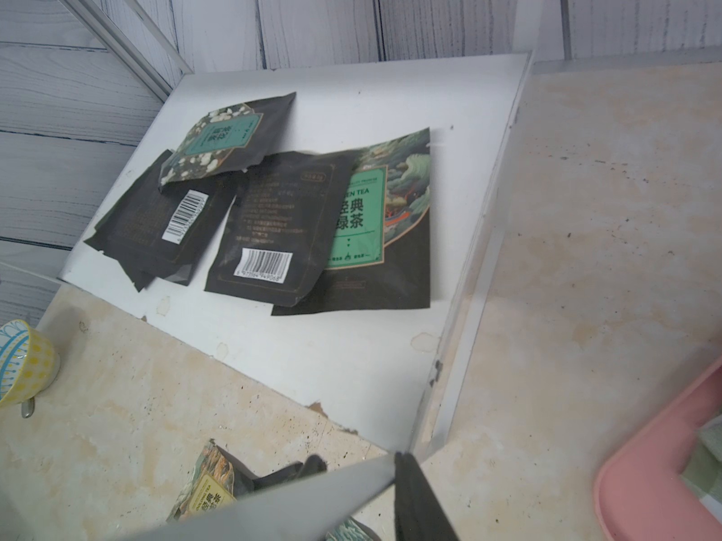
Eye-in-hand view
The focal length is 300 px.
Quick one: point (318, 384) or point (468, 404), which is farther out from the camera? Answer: Point (468, 404)
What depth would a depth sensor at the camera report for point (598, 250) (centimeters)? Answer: Approx. 26.4cm
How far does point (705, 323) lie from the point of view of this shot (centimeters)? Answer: Approx. 22.0cm
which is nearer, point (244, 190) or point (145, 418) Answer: Point (244, 190)
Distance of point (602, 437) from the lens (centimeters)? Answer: Approx. 21.3cm
